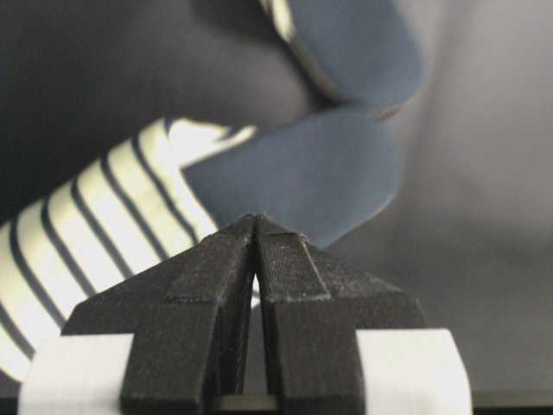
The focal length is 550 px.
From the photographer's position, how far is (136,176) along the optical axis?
0.893ft

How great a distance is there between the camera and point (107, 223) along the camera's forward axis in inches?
10.69

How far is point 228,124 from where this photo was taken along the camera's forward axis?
327mm

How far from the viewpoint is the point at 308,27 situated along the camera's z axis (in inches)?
13.14

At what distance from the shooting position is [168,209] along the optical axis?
0.889 ft

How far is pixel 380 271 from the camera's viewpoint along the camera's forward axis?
34.2 centimetres
